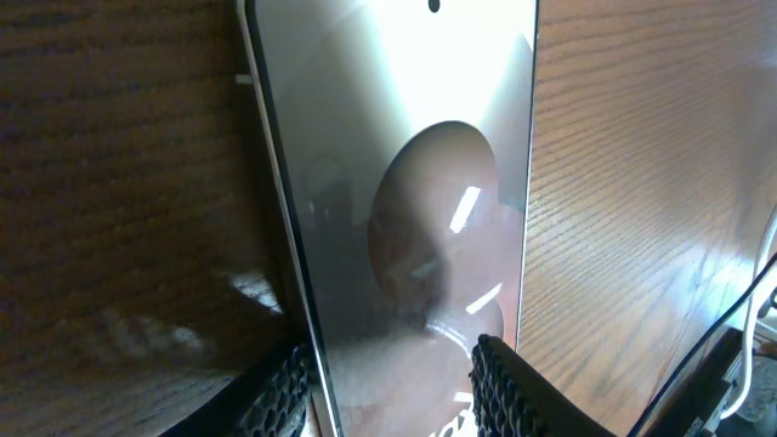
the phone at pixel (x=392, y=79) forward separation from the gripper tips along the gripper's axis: 1.6 centimeters
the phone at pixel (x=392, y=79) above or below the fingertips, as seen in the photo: above
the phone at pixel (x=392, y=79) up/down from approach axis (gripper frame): 6.2 centimeters up
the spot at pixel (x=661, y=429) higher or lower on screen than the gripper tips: lower
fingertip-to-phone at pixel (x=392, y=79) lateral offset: 0.1 centimeters right
